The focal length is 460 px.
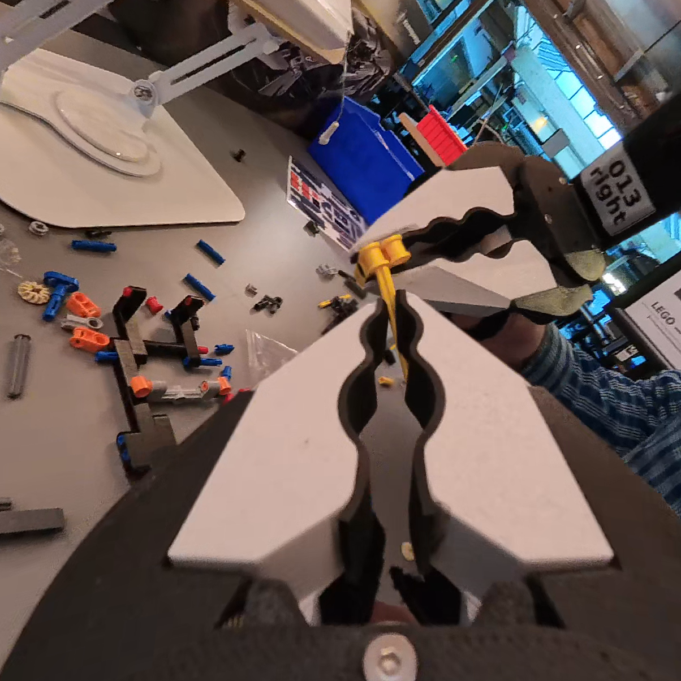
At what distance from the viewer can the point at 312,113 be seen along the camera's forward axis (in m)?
0.747

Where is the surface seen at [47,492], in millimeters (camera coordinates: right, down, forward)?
(-113, 61, 195)

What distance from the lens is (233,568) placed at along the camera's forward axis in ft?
0.211

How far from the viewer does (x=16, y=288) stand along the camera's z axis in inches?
9.56

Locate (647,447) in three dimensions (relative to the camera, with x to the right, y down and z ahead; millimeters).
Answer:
(242, 84, 326)

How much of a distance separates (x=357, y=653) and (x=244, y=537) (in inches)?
0.97

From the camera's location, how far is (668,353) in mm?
640

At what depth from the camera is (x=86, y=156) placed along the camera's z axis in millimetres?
341

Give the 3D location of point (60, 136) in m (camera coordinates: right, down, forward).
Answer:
(-0.181, -0.136, 0.334)

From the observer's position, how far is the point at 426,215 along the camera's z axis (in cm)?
17.0

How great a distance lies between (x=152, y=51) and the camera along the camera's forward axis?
52.7 centimetres

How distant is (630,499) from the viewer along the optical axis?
2.60 inches

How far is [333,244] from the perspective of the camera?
0.590 m
